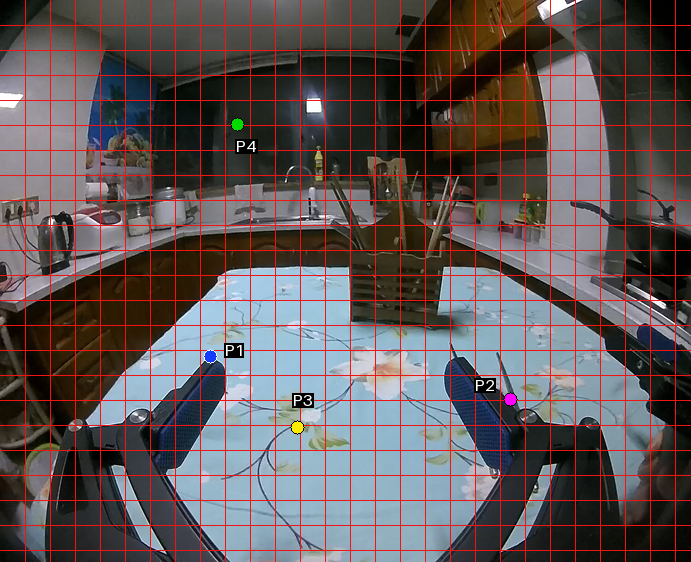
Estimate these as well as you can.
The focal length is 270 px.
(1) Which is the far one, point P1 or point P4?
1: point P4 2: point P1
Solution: 1
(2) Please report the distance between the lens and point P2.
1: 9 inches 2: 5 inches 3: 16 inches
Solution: 1
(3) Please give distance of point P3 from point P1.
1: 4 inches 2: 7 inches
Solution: 2
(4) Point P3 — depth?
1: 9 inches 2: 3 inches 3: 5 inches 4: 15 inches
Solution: 1
